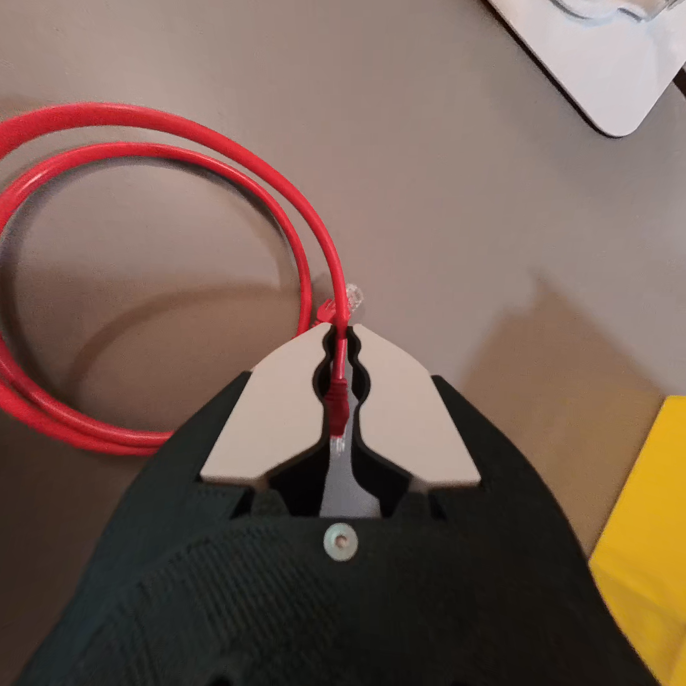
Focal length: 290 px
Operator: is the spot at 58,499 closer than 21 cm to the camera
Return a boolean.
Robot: True
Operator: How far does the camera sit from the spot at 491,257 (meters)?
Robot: 0.189 m
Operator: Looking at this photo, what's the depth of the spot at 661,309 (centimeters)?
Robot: 21.7 cm
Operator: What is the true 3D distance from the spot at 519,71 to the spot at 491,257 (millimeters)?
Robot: 140 mm
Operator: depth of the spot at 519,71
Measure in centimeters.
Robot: 20.4 cm
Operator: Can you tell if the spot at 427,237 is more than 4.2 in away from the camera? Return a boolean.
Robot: True
